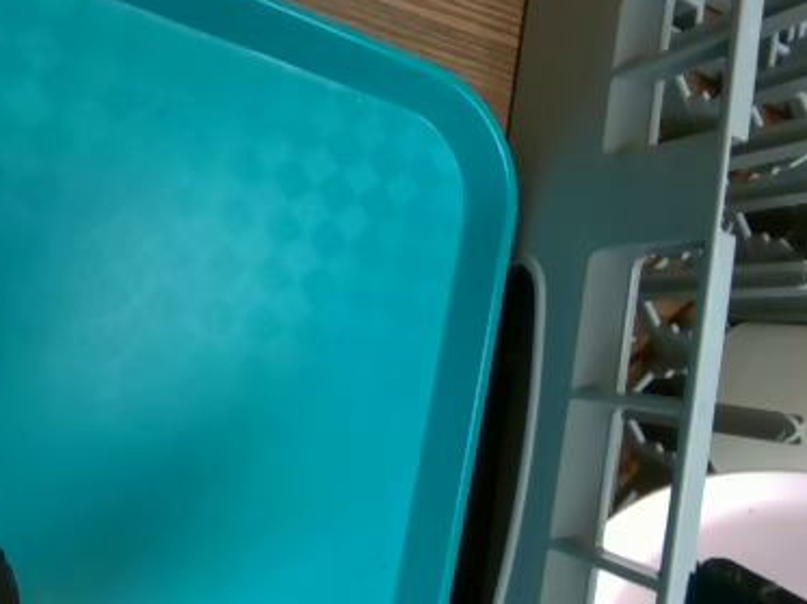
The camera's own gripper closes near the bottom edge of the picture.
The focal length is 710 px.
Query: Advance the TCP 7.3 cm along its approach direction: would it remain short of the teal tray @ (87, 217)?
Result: yep
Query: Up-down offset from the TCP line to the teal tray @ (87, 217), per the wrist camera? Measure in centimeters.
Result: The TCP, moving up or down in the tool frame to center on the teal tray @ (87, 217), needs to go 0.7 cm up.
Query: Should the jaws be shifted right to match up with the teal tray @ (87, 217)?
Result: nope
